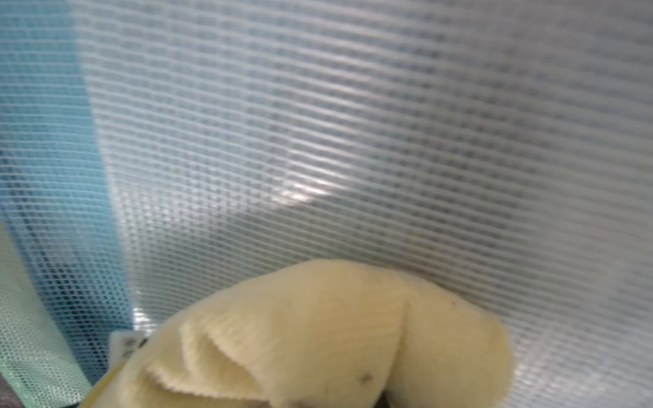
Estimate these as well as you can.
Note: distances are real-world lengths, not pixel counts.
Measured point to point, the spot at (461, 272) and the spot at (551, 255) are 22 millimetres apart.
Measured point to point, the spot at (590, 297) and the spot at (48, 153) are 170 millimetres apart.
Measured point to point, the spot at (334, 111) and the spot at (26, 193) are 124 millimetres apart.
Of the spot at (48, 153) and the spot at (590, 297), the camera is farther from the spot at (48, 153).
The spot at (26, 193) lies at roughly 110 millimetres from the camera.
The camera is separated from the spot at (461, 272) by 79 millimetres.
